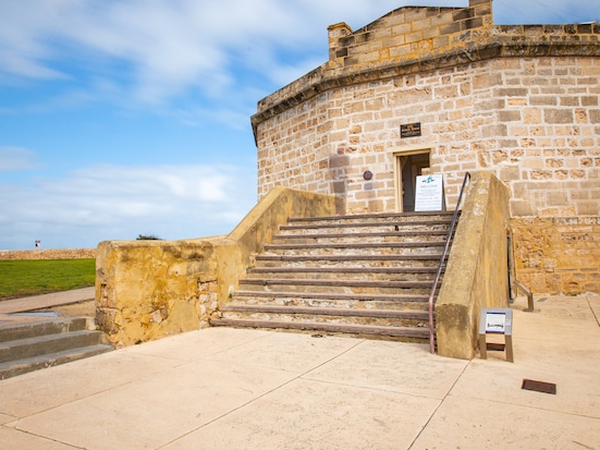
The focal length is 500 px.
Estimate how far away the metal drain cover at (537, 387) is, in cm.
427.3
